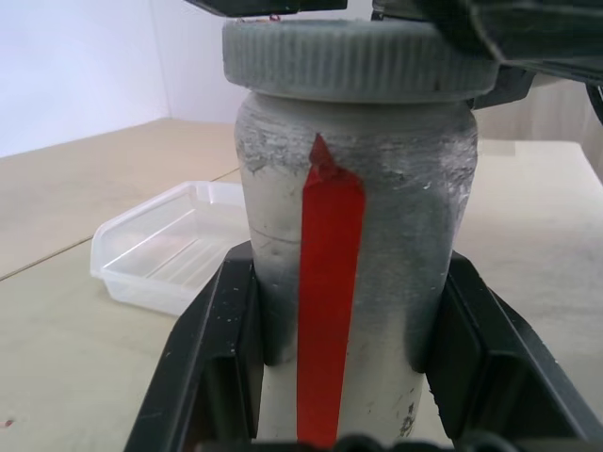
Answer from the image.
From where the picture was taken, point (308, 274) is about 6.2 centimetres away.
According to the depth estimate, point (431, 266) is 6.5 centimetres from the camera.
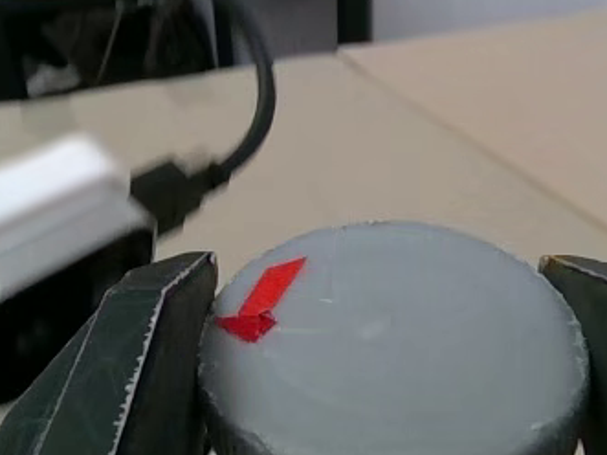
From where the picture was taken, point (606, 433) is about 8.2 centimetres away.
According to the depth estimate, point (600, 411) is 8.4 centimetres from the camera.
